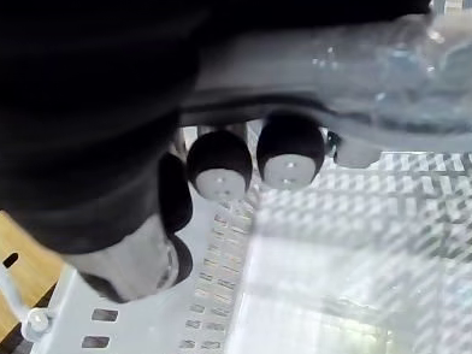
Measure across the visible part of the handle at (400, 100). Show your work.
True size ≈ 2.7 cm
Opposite edges: (400, 19), (400, 148)
Size in pixels = 148 − 19 = 129 px
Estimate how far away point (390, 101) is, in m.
0.072
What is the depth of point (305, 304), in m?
0.338
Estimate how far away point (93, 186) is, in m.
0.066
